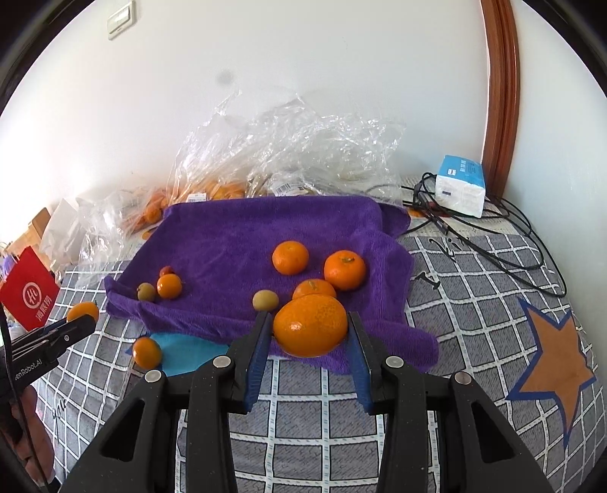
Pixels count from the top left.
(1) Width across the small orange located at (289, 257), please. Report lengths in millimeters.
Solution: 40 mm.
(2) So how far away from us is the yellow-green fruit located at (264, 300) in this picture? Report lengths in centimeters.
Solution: 22.1 cm.
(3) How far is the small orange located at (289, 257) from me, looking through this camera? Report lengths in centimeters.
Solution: 25.0 cm.
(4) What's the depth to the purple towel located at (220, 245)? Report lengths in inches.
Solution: 12.6 in.
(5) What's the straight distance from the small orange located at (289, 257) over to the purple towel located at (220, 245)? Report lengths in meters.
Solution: 0.128 m.
